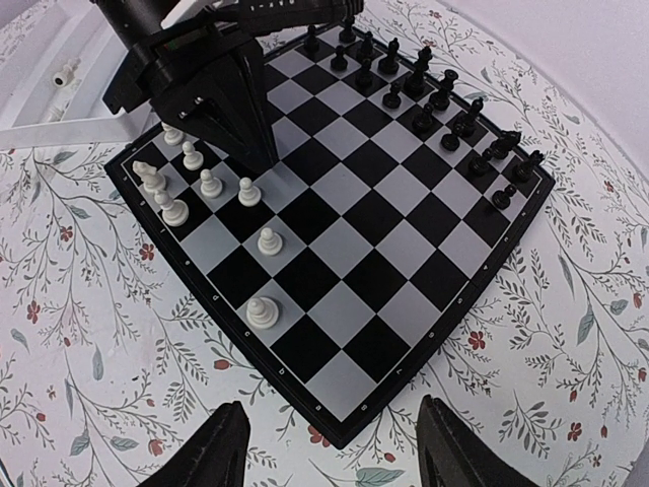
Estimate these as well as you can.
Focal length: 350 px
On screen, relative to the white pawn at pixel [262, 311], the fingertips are lower.
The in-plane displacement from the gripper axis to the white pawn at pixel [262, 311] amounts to 0.039 m to the left and 0.037 m down.
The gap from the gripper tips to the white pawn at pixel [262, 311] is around 0.116 m.
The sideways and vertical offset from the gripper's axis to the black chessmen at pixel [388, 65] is 0.057 m to the right and 0.111 m up.
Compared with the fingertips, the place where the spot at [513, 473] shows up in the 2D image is lower.
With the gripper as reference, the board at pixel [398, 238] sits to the right.
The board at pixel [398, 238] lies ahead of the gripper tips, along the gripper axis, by 0.149 m.
